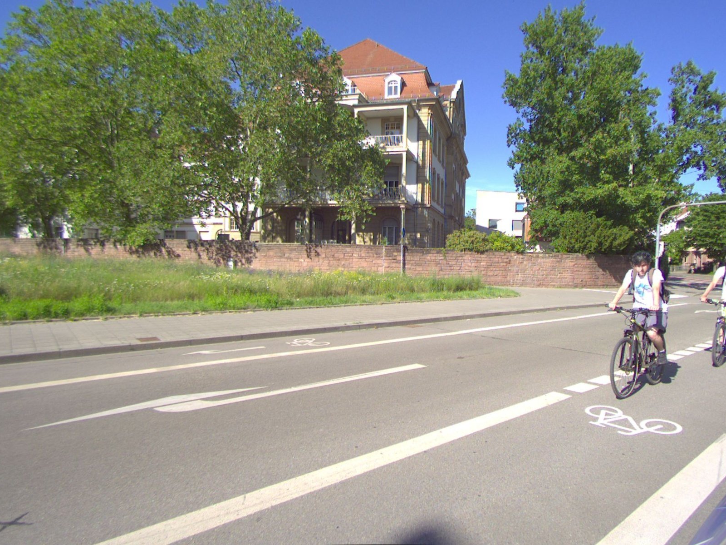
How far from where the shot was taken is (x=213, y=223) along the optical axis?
7351 cm

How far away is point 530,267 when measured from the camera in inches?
1134

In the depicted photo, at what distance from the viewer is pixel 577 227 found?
30.3 m

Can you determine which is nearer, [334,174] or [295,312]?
[295,312]

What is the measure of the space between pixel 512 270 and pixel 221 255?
20.0 metres

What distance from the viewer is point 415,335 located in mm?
9945

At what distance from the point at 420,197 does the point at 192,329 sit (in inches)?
1303

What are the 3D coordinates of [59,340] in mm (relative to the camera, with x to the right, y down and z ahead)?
(-5195, 1129, 7995)

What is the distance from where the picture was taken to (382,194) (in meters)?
39.0

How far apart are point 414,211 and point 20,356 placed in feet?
117

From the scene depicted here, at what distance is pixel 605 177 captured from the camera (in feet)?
101

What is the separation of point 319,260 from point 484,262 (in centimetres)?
1071

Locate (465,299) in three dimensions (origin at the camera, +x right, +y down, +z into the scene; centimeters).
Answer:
(407, 100, 1759)

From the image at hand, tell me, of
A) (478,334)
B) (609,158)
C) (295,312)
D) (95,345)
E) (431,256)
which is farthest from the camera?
(609,158)

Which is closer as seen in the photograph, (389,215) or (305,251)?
(305,251)

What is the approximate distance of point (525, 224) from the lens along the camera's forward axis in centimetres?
7249

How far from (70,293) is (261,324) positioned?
16.7 feet

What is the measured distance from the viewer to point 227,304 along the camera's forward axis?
12.3 meters

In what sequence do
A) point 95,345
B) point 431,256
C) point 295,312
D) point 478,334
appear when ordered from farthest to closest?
point 431,256 → point 295,312 → point 478,334 → point 95,345

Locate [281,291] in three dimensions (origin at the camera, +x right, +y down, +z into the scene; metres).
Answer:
(-2.68, 0.61, 14.98)

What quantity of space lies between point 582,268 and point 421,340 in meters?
24.8

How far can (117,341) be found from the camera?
8.14m

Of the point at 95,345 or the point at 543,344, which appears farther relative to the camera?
the point at 543,344
